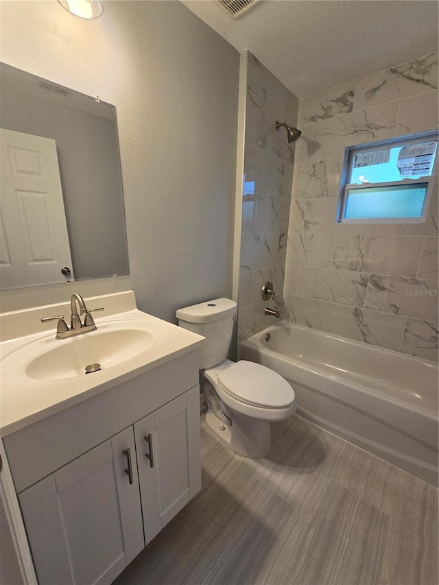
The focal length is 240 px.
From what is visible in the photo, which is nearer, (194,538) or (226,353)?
(194,538)

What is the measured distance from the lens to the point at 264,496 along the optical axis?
1211mm

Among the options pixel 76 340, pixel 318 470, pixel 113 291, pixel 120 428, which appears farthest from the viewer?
pixel 318 470

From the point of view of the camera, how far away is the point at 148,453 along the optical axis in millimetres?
804

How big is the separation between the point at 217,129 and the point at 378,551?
2.23 meters

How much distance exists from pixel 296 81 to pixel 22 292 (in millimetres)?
2165

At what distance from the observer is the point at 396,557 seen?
0.99m

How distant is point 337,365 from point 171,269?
1.64 metres

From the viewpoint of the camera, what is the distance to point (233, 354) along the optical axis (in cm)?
192

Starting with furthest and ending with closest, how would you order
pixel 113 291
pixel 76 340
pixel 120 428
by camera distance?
pixel 113 291 > pixel 76 340 > pixel 120 428

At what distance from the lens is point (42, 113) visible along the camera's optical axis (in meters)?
0.86

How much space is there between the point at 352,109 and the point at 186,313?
1.88 m

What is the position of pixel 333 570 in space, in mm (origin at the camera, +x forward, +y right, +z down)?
(946, 451, 1098)

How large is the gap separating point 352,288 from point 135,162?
5.79 feet

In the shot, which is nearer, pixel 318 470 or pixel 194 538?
pixel 194 538

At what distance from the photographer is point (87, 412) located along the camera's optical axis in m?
0.62

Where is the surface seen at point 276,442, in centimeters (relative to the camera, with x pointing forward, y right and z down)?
(152, 36, 95)

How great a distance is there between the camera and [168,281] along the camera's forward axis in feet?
4.50

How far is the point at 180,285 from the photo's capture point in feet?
4.73

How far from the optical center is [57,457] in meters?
0.59

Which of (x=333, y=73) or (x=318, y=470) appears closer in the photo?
(x=318, y=470)

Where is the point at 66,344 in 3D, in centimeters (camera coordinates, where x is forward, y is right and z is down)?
(87, -55, 19)

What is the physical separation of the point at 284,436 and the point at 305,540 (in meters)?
0.54
